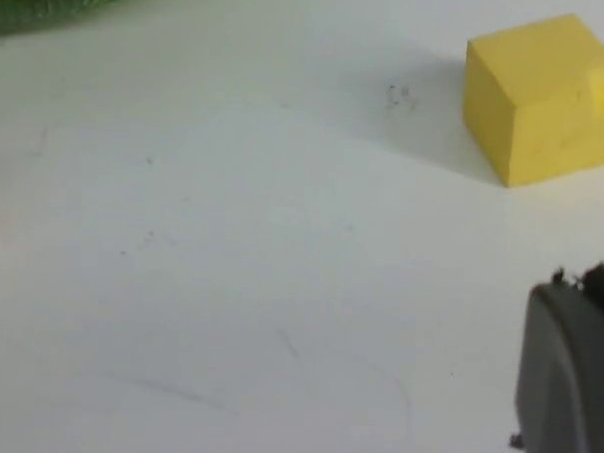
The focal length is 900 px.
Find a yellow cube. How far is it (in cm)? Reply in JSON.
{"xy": [542, 112], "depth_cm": 25.8}
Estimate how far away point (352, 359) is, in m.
0.24
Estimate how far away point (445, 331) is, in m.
0.25
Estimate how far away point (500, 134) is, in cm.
27.2
